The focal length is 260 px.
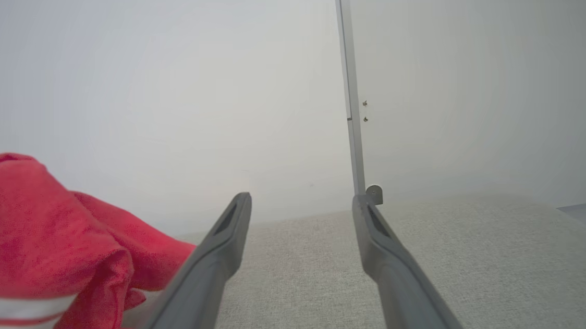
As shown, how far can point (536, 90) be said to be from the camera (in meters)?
0.556

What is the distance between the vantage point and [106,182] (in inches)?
22.66

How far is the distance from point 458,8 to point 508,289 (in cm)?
53.0

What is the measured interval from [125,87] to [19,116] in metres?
0.238

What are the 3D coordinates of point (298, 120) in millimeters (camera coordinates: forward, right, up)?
(534, 12, 92)

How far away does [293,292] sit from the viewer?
0.887 ft

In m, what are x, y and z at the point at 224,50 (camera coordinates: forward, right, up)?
(0.483, -0.129, 0.216)

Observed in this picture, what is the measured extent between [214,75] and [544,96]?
735 mm

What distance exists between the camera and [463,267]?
0.257 metres

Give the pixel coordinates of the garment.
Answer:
[28,219]

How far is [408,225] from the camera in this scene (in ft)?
1.090

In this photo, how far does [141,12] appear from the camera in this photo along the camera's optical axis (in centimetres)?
45.2

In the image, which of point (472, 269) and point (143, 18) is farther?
point (143, 18)

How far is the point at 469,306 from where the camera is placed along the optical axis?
21.9 centimetres

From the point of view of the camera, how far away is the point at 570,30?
50.7 centimetres

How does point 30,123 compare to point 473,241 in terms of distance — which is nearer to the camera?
point 473,241

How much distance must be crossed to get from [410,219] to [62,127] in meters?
0.672

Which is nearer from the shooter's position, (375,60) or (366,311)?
(366,311)
